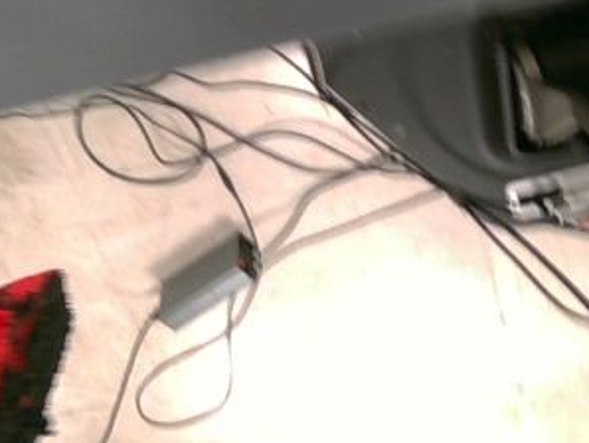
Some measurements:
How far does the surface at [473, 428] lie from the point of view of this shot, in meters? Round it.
1.73
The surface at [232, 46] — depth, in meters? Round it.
0.25
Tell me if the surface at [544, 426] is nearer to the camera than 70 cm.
No
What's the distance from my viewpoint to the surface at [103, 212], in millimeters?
1323
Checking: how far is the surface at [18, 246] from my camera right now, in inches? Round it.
54
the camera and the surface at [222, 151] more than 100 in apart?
No
